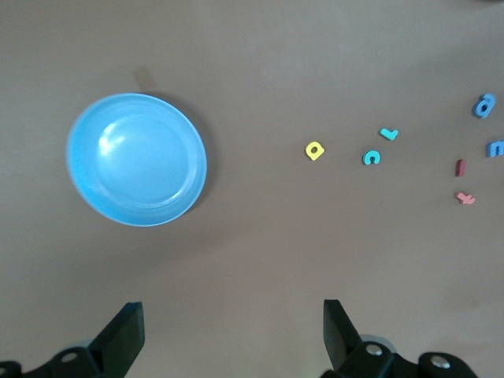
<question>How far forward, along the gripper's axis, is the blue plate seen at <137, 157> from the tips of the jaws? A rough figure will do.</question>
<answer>About 12 in</answer>
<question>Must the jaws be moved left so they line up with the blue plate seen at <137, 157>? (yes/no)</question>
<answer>Yes</answer>
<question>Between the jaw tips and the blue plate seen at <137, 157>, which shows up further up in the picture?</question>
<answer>The blue plate seen at <137, 157></answer>
